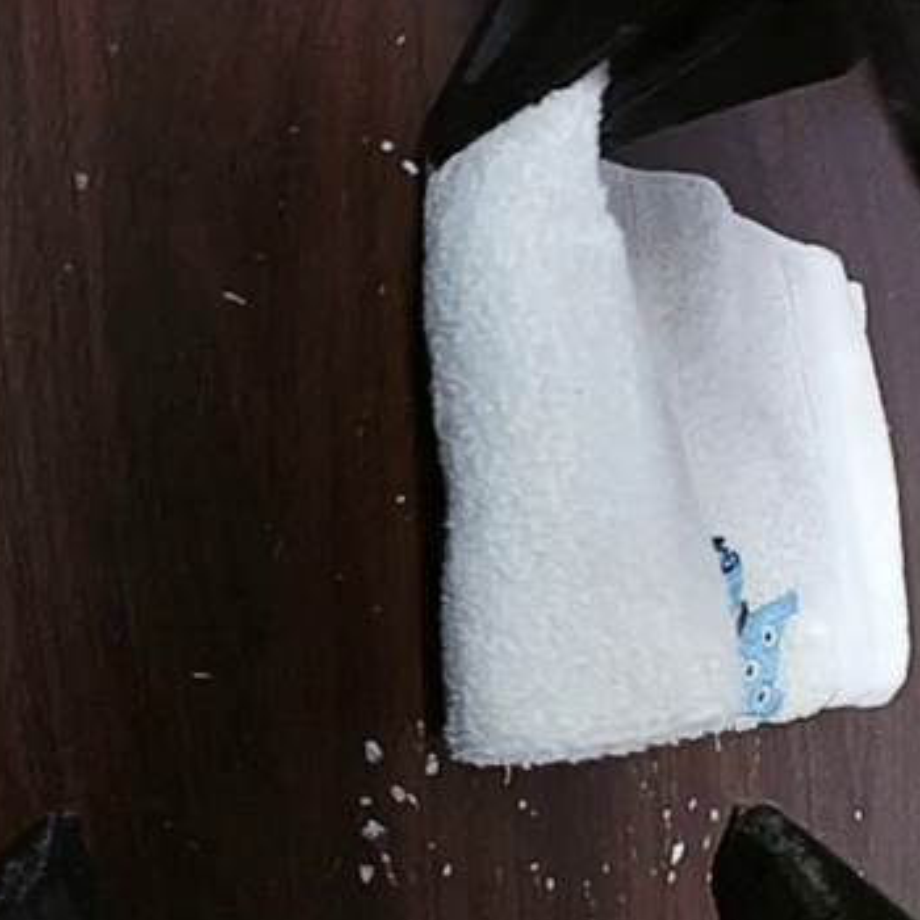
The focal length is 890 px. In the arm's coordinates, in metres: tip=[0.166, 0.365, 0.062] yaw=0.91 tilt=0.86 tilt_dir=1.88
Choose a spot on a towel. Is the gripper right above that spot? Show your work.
Towel: at (674, 566)
Where the gripper would land: (231, 792)
Error right in the picture ~ 0.051 m
Error up in the picture ~ 0.036 m
Picture right, in the arm's axes = (cos(yaw), sin(yaw)) = (cos(0.91), sin(0.91)) = (0.614, 0.790)
Picture up, in the arm's axes = (-sin(yaw), cos(yaw)) = (-0.790, 0.614)
Move = error right * picture right + error up * picture up = 0.051 * (0.614, 0.790) + 0.036 * (-0.790, 0.614) = (0.003, 0.062) m
Target = tip + move = (0.166, 0.365) + (0.003, 0.062) = (0.169, 0.427) m
Distance to move = sqrt(0.003**2 + 0.062**2) = 0.062 m
Lined up (within 0.02 m)? 0.062 >= 0.02, so no
